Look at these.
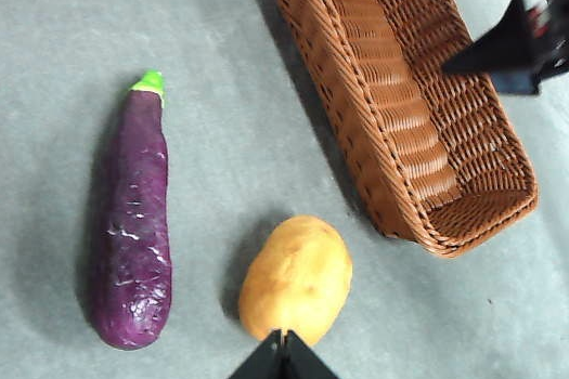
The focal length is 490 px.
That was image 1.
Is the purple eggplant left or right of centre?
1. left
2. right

1. left

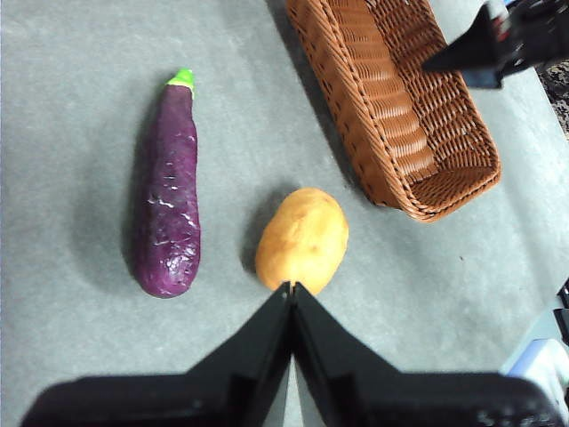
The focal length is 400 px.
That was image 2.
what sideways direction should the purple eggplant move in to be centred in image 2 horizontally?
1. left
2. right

2. right

